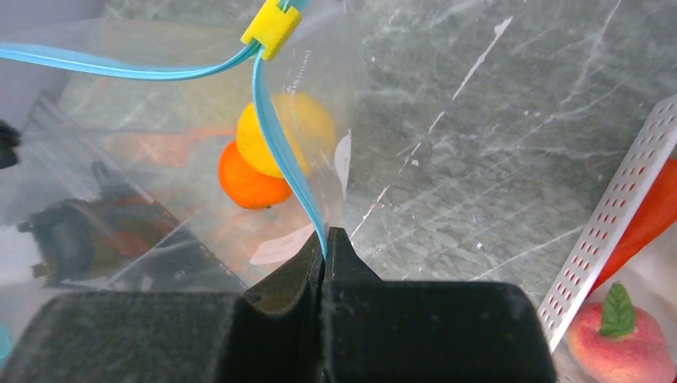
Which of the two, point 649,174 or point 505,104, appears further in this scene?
point 505,104

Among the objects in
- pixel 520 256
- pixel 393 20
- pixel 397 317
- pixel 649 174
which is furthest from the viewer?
pixel 393 20

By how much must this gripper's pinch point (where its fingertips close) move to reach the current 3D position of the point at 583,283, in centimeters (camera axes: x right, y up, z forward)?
(19.5, -5.5, 12.2)

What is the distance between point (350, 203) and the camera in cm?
40.8

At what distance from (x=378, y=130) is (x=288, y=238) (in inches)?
6.66

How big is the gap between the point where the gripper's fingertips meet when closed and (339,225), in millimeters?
265

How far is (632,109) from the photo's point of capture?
324 millimetres

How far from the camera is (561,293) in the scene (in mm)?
313

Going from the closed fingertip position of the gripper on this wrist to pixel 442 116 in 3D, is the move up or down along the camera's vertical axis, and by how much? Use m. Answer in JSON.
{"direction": "up", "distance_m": 0.098}

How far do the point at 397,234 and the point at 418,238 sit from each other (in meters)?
0.02

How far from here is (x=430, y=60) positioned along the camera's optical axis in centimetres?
37.7

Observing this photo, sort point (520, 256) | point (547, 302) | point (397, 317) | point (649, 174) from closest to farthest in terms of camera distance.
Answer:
point (397, 317), point (649, 174), point (547, 302), point (520, 256)

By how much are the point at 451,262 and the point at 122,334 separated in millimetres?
377

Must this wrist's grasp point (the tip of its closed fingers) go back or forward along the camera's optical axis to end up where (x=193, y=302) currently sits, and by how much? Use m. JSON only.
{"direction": "back", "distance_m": 0.116}

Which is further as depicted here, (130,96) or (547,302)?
(130,96)

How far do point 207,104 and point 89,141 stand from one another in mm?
205

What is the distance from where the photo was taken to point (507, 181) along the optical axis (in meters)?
0.36

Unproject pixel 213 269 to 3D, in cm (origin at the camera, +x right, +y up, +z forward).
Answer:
(-17.2, -10.4, 45.3)

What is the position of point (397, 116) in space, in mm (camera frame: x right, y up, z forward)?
(59, 83, 389)

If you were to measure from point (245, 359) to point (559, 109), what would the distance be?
39.1 centimetres

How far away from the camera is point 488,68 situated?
1.181 ft

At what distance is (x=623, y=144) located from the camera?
327 millimetres

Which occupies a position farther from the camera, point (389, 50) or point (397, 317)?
point (389, 50)

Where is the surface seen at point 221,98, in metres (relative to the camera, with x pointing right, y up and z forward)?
(-0.162, 0.121, 0.455)

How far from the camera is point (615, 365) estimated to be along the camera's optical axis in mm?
272

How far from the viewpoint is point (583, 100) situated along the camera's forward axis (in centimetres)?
33.6
